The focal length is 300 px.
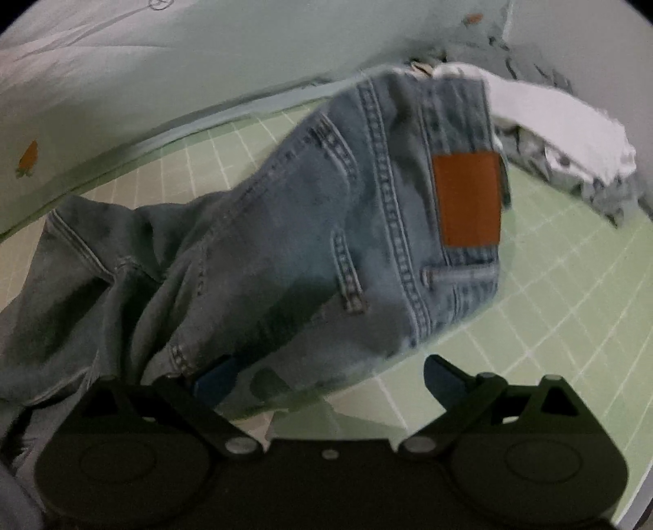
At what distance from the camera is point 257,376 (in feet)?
0.57

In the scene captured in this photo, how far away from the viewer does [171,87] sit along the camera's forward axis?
10.84 inches

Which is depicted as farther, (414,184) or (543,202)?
(543,202)

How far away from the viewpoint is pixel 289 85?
0.38 meters

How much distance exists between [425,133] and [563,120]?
351 millimetres

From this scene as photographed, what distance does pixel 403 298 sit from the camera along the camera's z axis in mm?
184

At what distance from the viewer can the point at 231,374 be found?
0.384ft

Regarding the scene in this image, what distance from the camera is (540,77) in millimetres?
384

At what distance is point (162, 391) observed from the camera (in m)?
0.07

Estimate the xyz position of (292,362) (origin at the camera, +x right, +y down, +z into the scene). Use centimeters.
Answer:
(-2.4, 5.0, 17.9)

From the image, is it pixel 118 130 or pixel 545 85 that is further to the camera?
pixel 545 85

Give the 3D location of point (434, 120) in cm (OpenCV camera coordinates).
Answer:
(5.4, -8.5, 13.9)

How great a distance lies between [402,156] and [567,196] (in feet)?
1.04

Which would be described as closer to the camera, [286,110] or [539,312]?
[539,312]

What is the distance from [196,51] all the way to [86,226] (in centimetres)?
23.7

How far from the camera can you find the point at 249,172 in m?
0.31

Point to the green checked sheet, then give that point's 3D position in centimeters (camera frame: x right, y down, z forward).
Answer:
[551, 310], at (19.0, 2.6, 21.4)

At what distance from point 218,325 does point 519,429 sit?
0.537 ft
